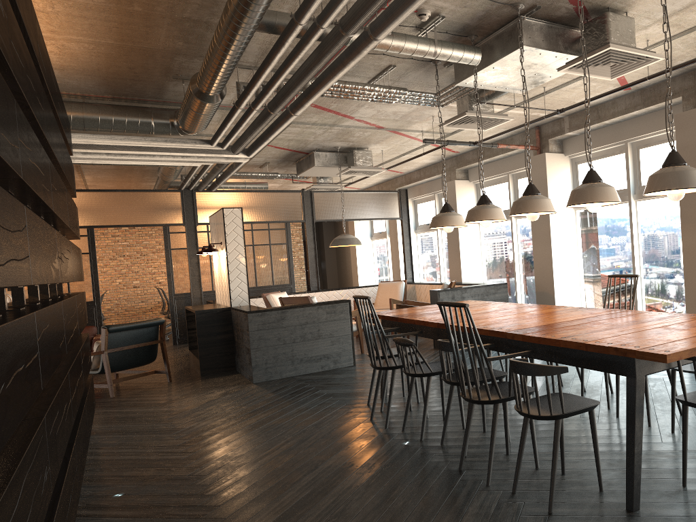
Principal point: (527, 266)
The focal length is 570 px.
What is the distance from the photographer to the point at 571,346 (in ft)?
9.96

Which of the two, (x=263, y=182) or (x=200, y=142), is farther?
(x=263, y=182)

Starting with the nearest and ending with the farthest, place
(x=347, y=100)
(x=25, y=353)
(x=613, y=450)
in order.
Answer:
1. (x=25, y=353)
2. (x=613, y=450)
3. (x=347, y=100)

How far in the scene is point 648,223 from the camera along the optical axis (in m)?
7.39

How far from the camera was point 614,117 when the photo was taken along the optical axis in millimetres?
7140

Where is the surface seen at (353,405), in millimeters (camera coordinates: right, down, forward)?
(-1575, 1258, 5126)

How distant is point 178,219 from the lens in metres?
9.60

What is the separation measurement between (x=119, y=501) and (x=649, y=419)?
3.31 m

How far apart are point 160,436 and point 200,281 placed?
19.5 ft

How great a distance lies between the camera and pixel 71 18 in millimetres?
3881

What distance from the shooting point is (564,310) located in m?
4.55

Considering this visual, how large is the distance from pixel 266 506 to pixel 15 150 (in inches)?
82.1

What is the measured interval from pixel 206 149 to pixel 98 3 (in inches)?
124

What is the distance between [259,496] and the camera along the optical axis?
3225 millimetres

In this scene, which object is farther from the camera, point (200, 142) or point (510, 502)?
point (200, 142)

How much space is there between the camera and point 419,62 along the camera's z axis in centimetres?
526

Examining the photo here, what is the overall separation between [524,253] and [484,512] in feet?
23.0

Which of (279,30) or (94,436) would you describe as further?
(94,436)

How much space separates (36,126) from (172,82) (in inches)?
115

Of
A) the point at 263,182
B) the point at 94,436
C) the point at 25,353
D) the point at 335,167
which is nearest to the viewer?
the point at 25,353

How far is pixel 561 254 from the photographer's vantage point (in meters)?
8.29

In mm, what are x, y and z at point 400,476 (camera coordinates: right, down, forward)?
(-753, 1252, 3382)

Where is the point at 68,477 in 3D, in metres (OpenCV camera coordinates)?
(-2.12, 0.98, 2.62)
